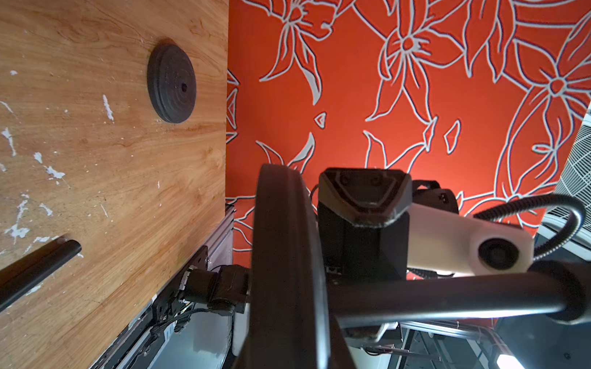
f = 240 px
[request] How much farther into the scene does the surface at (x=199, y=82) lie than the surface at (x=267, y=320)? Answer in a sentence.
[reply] The extra depth of the surface at (x=199, y=82) over the surface at (x=267, y=320) is 424 mm.
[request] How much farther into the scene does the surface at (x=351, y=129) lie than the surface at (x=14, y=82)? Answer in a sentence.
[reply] The extra depth of the surface at (x=351, y=129) over the surface at (x=14, y=82) is 515 mm.
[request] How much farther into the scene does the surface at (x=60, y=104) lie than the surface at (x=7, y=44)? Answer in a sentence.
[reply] The extra depth of the surface at (x=60, y=104) over the surface at (x=7, y=44) is 44 mm.
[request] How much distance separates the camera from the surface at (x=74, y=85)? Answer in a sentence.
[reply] In this image, the depth of the surface at (x=74, y=85) is roughly 244 mm.
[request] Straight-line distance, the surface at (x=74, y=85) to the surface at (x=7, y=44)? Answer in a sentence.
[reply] The estimated distance from the surface at (x=7, y=44) to the surface at (x=74, y=85) is 55 mm.
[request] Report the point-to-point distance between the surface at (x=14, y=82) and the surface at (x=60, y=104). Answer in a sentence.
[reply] The vector from the surface at (x=14, y=82) to the surface at (x=60, y=104) has a length of 37 mm.
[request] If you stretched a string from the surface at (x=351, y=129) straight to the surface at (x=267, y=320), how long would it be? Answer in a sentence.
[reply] The surface at (x=351, y=129) and the surface at (x=267, y=320) sit about 692 mm from each other.
